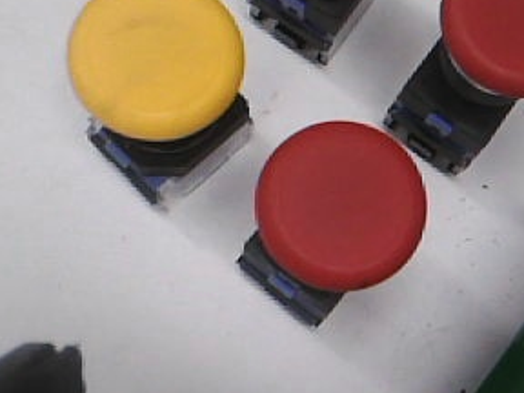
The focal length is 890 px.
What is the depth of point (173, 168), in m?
0.24
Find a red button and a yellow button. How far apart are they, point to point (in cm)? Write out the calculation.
Red button: at (339, 190), depth ≈ 19.8 cm
Yellow button: at (157, 44), depth ≈ 19.9 cm
Gap across the image ≈ 5.2 cm
Depth gap = 19.9 - 19.8 = 0.1 cm
Total distance = √(gap across the image² + depth gap²) = √(5.2² + 0.1²) = 5.2 cm
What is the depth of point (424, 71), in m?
0.25
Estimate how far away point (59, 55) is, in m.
0.27
